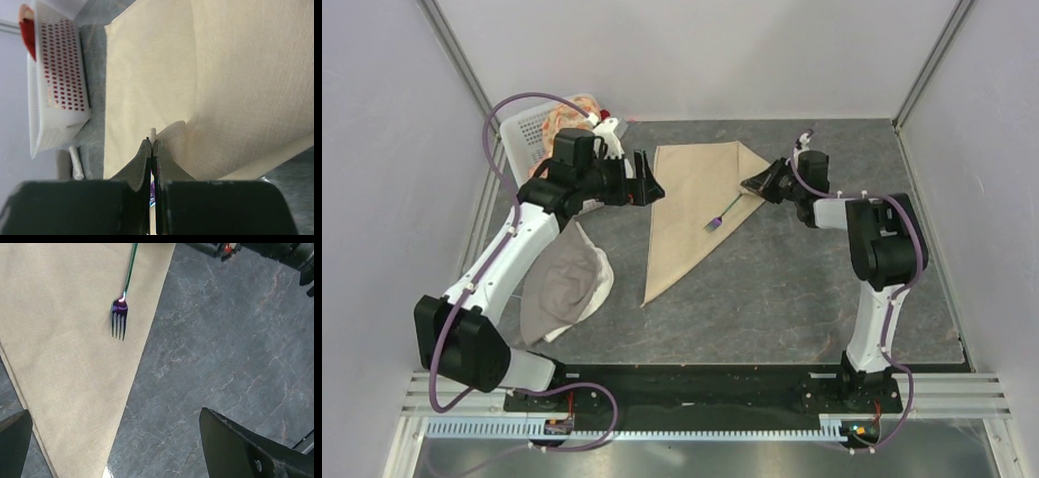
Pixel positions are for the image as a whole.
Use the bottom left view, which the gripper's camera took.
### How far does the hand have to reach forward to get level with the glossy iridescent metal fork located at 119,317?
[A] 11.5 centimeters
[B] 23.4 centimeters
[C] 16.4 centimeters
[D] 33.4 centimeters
B

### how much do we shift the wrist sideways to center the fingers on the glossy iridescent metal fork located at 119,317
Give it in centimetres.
Right by 0.5 centimeters.

